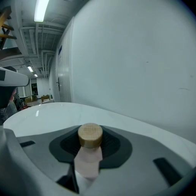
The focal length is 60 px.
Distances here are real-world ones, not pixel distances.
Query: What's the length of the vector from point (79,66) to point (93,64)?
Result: 0.175 m.
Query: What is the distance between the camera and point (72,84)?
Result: 0.608 m.
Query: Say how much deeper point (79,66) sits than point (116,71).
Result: 0.197 m.
